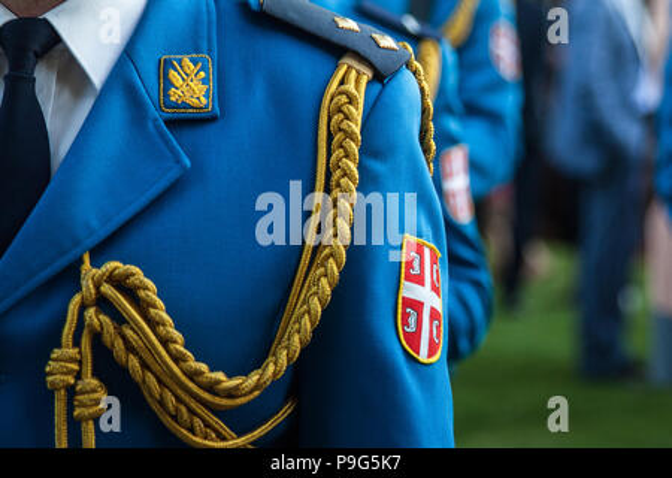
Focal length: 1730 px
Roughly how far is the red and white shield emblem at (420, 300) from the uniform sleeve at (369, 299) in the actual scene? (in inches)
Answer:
1.8
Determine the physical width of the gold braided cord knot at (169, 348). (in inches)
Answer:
6.9
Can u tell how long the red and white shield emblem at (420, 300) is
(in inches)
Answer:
3.4
